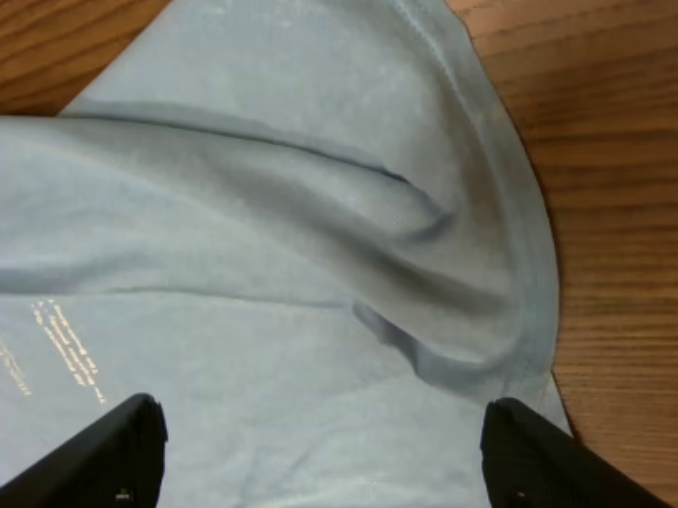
The T-shirt at x=244, y=244 appears at a camera distance of 0.257 m.
For the fingers to line up with the T-shirt at x=244, y=244, the hand should shift 0.038 m left.
